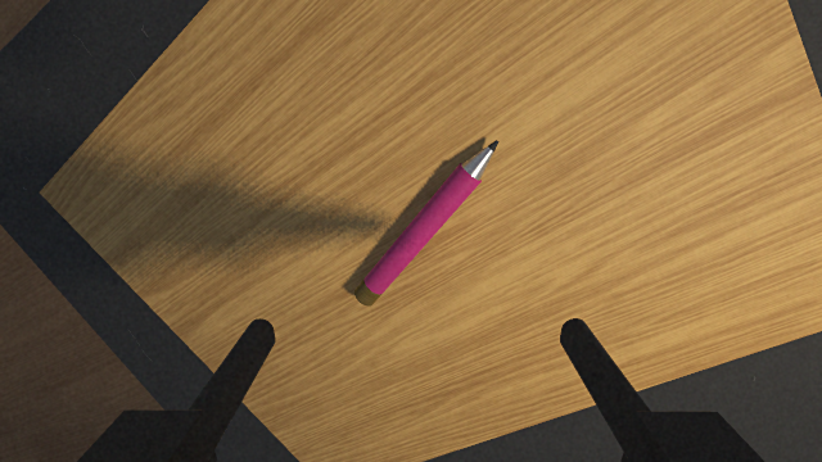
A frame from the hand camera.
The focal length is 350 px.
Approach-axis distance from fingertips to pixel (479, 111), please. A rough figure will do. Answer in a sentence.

Pixel (479, 111) lies ahead of the gripper tips, along the gripper axis, by 10 cm.

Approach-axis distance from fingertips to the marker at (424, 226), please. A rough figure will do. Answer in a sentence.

The marker at (424, 226) lies ahead of the gripper tips, along the gripper axis, by 9 cm.

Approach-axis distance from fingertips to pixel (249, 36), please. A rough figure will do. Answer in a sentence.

Pixel (249, 36) lies ahead of the gripper tips, along the gripper axis, by 12 cm.

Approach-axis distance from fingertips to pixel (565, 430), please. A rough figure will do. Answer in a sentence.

Pixel (565, 430) lies ahead of the gripper tips, along the gripper axis, by 9 cm.

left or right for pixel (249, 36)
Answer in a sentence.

In the photo, pixel (249, 36) is found to the left of the gripper.

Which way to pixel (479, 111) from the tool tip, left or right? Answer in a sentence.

To reach pixel (479, 111), the hand has to go right.

